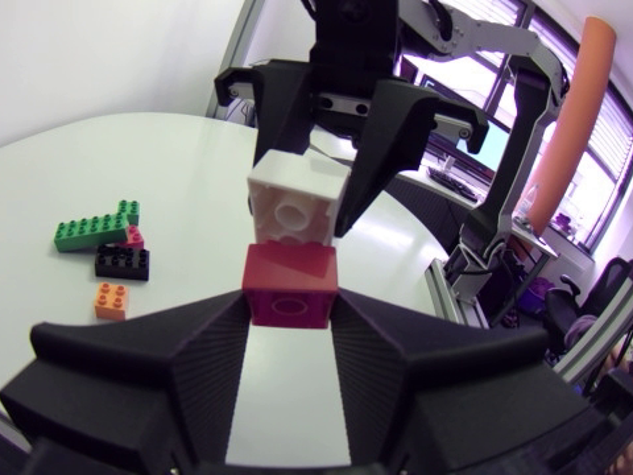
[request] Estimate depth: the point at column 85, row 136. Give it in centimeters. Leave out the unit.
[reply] 47.8
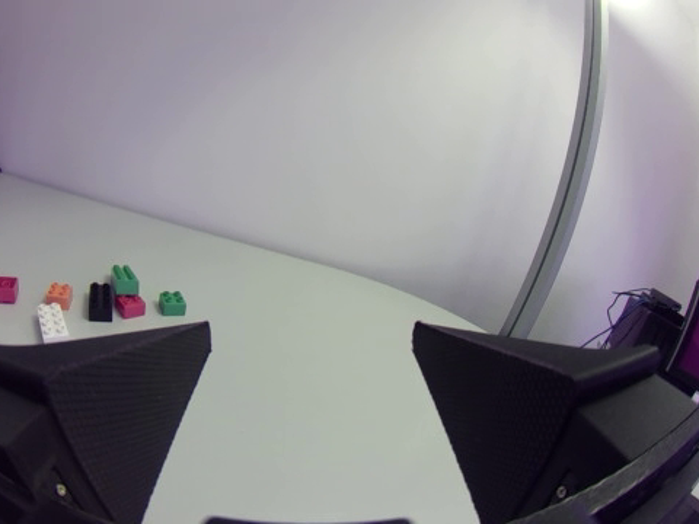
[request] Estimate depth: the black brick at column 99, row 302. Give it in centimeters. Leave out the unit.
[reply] 31.4
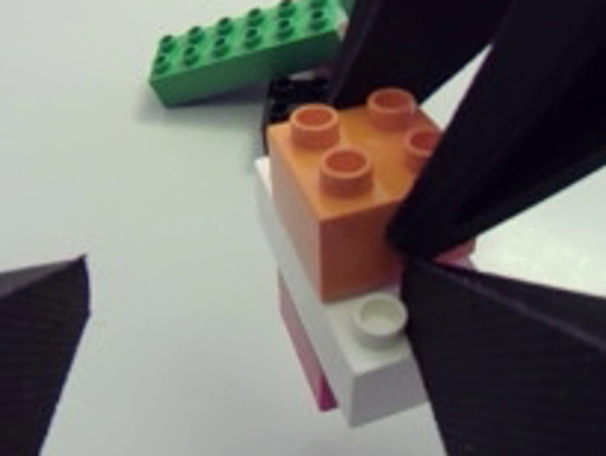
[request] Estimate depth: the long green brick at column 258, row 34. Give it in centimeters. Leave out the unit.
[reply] 29.4
